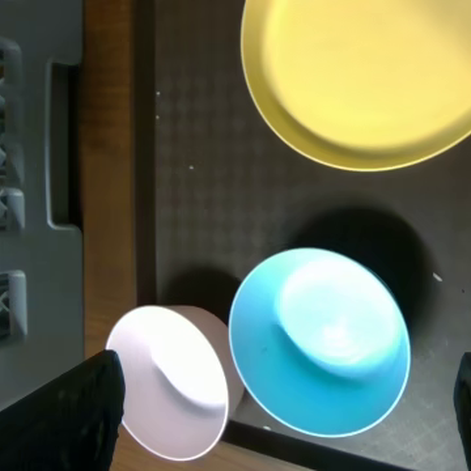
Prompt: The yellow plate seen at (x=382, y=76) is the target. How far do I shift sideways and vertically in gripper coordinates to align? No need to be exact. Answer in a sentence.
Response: It's 63 millimeters to the right and 50 millimeters up in the gripper's frame.

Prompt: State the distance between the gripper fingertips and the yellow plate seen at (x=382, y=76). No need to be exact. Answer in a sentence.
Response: The gap from the gripper tips to the yellow plate is around 237 millimeters.

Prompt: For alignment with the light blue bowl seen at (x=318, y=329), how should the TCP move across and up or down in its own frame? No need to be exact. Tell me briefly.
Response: Shift 24 millimeters to the right and 121 millimeters down.

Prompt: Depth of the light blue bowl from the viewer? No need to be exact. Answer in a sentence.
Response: In camera coordinates, the light blue bowl has a depth of 310 millimeters.

